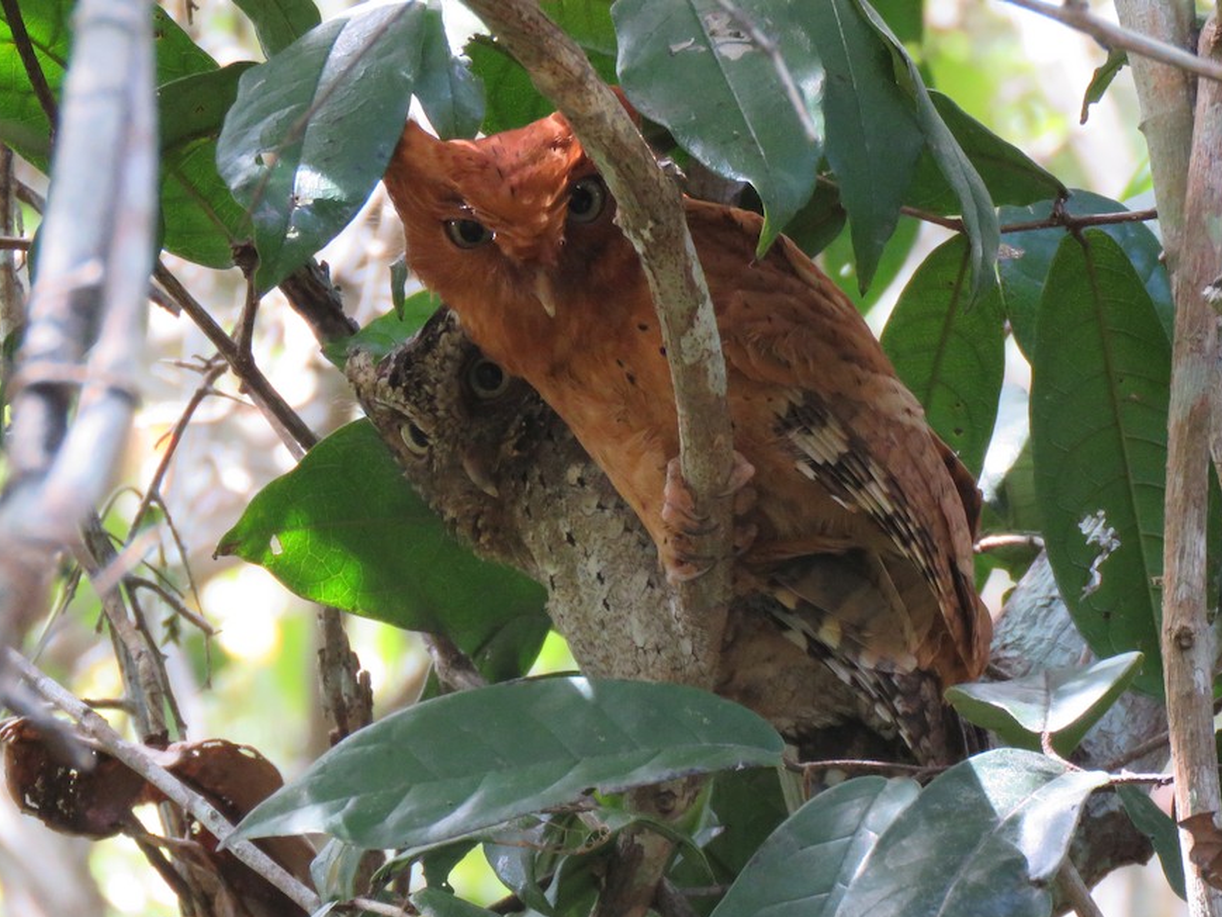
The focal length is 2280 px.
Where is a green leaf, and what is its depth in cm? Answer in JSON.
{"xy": [508, 758], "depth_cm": 41.4}
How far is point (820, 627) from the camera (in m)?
0.578
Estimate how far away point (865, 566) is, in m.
0.580
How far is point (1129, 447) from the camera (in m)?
0.548
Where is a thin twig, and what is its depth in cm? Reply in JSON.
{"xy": [165, 784], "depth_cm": 51.3}
